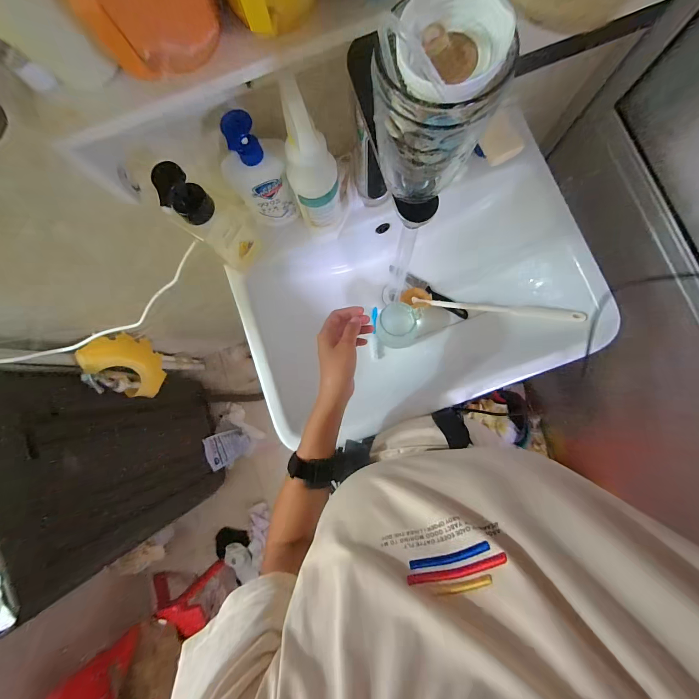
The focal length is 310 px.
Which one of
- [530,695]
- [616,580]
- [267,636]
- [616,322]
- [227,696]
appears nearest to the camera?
[530,695]

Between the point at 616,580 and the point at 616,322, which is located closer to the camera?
the point at 616,580

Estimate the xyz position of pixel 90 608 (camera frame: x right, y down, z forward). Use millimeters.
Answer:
(-827, 827, 981)

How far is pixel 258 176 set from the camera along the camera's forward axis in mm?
445

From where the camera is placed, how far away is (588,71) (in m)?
0.544

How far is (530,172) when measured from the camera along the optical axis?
538mm

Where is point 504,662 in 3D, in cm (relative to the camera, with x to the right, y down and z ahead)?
(8.0, 16.1, 15.8)

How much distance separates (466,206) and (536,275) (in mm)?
192

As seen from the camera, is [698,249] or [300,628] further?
[698,249]

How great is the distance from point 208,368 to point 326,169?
1235mm

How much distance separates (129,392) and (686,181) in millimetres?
1329

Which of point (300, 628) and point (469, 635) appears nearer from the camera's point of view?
point (469, 635)

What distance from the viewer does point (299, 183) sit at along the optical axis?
1.347ft

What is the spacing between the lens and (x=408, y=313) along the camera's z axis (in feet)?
1.985

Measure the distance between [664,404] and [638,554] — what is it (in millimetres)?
733

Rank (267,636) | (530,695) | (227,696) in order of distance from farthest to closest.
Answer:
(267,636) > (227,696) > (530,695)

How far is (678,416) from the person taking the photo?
0.650m

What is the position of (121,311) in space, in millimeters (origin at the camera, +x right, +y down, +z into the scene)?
(-561, -94, 757)

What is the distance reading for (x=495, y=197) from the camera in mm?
578

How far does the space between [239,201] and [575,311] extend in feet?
1.862

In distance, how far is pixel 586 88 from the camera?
0.562 meters

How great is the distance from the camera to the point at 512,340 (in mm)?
599

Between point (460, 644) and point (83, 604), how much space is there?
1360 millimetres
